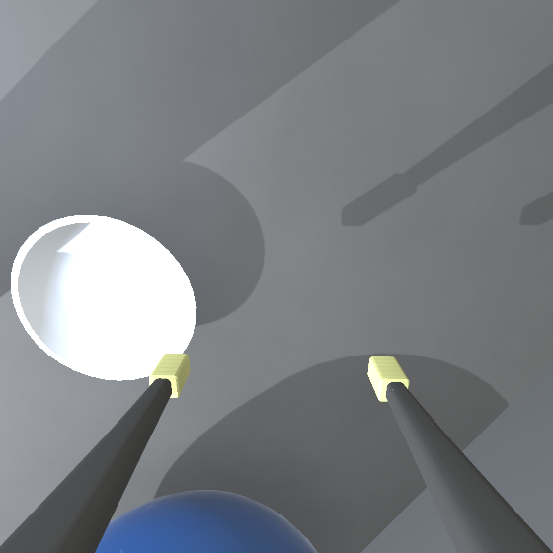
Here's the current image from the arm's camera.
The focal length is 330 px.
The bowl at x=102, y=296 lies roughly 100 mm from the fingertips.
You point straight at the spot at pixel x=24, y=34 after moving 101 mm left and 121 mm up.
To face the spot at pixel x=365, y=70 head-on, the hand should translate 35 mm right and 109 mm up.
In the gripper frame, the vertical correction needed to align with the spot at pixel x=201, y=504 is 100 mm down.
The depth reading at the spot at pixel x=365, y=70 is 133 mm.
